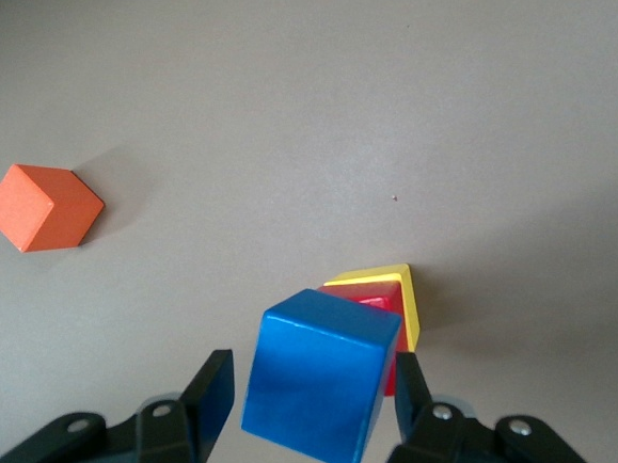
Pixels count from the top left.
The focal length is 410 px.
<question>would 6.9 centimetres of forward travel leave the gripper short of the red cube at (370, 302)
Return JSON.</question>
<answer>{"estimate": false}</answer>
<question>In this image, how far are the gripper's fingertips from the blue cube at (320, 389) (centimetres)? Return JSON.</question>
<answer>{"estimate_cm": 1.5}</answer>
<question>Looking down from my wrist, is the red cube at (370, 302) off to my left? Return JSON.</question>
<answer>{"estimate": false}</answer>
